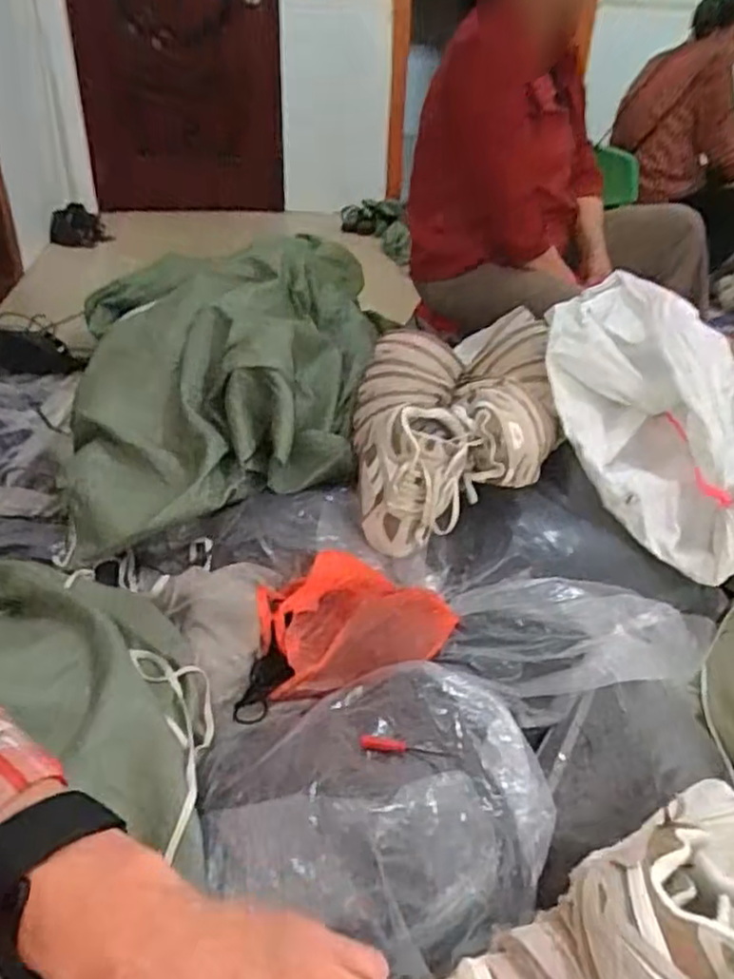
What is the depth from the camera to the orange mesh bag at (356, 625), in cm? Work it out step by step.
Edge pixels: (258, 620), (458, 620)
Physical size across the view: about 26.9 cm
Size in pixels = 458 - 258 = 200 px
Focal length: about 710 px
Distance from the camera = focal length * physical size / size in pixels = 710 * 26.9 / 200 = 95.5 cm
